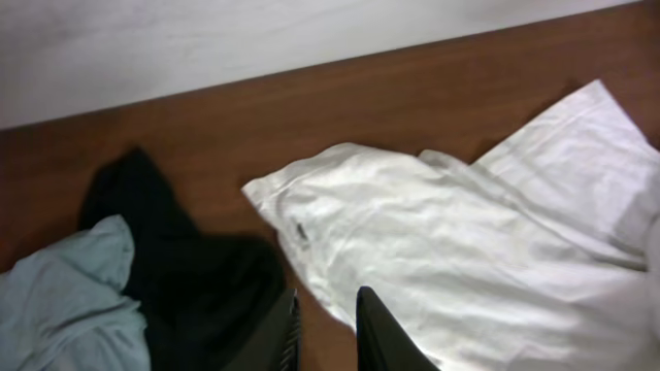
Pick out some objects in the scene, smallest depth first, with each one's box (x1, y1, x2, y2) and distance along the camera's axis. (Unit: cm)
- white cloth: [0, 216, 150, 371]; 31.3 cm
- black cloth: [78, 149, 285, 371]; 31.6 cm
- white cloth: [243, 81, 660, 371]; 32.8 cm

